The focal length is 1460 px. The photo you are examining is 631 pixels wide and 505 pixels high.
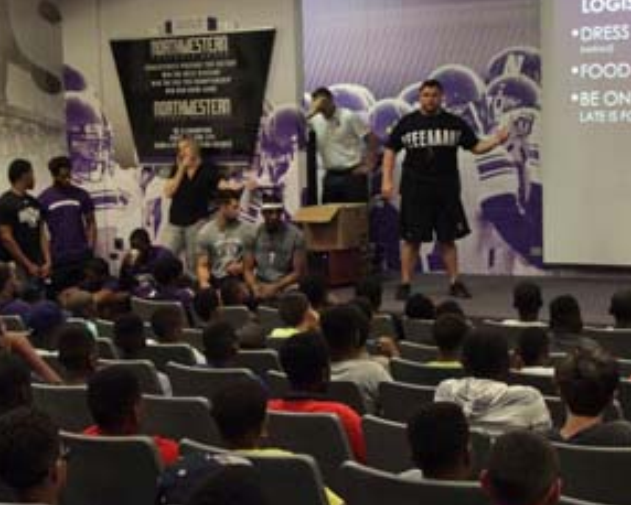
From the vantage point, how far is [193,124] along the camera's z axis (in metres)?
14.1

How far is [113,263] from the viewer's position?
15.3 m

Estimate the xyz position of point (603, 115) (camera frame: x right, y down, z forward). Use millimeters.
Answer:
(2588, -1227, 13286)

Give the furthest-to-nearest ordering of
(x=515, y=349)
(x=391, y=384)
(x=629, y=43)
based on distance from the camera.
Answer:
(x=629, y=43) → (x=515, y=349) → (x=391, y=384)

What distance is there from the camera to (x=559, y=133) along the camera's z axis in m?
13.6

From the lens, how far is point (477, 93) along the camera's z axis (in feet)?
46.9

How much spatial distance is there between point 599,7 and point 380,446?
8996 millimetres

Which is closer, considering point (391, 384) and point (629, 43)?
point (391, 384)

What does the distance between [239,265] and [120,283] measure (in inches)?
44.1

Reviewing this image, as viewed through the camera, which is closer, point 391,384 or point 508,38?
point 391,384

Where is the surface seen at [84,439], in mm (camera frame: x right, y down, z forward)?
(-682, 555, 4304)

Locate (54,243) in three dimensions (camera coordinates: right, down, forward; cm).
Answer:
(-227, -8, 1267)

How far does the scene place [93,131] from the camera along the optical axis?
49.4 feet

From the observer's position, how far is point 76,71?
49.8ft

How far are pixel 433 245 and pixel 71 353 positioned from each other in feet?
30.7

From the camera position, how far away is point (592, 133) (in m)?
13.4

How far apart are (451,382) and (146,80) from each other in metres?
9.76

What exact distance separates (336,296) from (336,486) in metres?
8.06

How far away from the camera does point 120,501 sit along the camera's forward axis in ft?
14.2

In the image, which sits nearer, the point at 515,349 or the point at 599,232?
the point at 515,349

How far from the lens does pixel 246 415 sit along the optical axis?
427 cm

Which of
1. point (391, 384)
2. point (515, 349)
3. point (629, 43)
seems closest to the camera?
point (391, 384)

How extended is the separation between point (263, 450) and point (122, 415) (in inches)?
19.8
